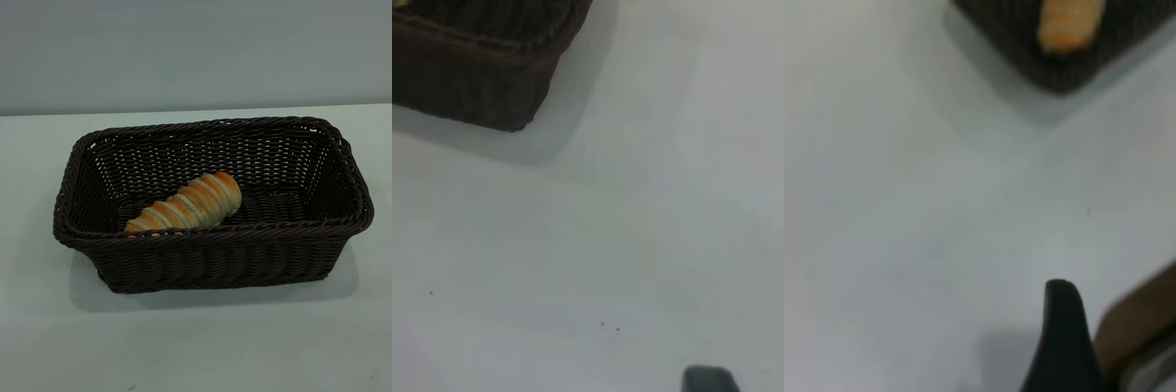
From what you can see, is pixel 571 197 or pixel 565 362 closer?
pixel 565 362

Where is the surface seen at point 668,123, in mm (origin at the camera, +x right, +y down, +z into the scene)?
(58, -53, 557)

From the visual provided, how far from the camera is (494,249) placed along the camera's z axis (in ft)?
1.604

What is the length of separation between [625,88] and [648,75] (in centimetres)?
2.2

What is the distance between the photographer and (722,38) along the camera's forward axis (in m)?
0.608

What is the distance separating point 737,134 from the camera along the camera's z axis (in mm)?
557

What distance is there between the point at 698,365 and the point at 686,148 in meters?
0.163

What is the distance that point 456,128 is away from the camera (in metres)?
0.539

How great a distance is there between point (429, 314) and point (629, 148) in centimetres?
18.4

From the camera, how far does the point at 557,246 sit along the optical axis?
1.621 ft

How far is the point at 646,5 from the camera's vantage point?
0.621 m

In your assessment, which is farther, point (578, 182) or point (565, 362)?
point (578, 182)

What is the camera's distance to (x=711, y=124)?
0.560 meters

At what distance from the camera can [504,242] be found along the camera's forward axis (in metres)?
0.492

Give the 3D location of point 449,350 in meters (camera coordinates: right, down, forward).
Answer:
(-0.083, 0.093, 0.449)

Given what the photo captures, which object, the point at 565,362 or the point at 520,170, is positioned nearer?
the point at 565,362

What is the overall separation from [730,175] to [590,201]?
102 mm

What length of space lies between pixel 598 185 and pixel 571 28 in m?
0.115

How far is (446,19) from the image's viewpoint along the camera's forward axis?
58.8 cm

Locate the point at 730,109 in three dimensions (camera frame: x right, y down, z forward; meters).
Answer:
(0.105, -0.064, 0.569)

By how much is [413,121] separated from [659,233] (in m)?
0.191
